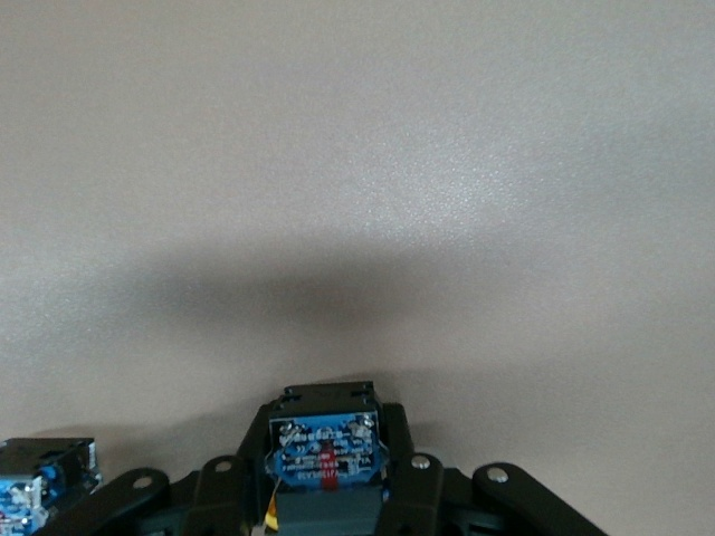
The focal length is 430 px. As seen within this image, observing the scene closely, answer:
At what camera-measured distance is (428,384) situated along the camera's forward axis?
153 mm

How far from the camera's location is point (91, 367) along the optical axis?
15.5cm

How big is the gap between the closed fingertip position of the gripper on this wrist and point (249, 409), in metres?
0.032

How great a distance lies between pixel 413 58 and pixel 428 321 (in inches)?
3.53

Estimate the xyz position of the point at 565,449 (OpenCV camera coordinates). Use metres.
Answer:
(0.074, 0.064, 0.153)

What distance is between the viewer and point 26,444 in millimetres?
150

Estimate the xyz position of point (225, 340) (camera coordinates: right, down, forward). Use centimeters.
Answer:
(-4.8, 2.5, 15.3)

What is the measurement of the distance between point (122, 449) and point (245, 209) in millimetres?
99

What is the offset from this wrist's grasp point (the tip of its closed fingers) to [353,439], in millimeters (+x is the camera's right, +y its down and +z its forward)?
(9, -9, -36)

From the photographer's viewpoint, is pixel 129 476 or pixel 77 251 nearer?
pixel 129 476

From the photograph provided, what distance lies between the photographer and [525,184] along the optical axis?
148 mm

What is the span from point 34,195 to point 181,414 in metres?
0.093

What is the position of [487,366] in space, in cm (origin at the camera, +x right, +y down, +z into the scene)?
(4.5, 3.4, 15.2)

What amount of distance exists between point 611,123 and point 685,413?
105 mm

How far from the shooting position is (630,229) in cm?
14.8

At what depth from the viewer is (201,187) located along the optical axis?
0.491 ft

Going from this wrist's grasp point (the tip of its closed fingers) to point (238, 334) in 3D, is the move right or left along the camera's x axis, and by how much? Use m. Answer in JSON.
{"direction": "left", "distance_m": 0.032}

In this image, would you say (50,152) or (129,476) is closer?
(129,476)

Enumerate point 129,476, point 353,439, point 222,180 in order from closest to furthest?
point 129,476
point 353,439
point 222,180

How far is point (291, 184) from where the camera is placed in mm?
149

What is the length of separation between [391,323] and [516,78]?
0.094 m

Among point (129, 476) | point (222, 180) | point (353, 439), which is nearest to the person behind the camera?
point (129, 476)

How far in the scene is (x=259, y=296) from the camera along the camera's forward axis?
0.152 meters

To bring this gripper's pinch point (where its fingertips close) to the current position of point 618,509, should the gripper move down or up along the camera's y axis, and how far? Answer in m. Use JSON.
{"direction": "down", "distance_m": 0.027}

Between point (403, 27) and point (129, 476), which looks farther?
point (403, 27)

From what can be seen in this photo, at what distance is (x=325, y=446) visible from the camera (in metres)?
0.128

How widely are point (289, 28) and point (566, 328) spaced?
0.141 m
